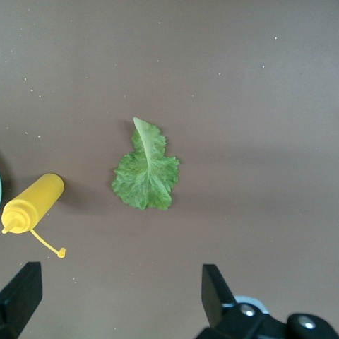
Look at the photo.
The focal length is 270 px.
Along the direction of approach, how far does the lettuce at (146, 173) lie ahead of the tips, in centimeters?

31.4 cm

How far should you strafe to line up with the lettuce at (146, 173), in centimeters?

right 2.1 cm

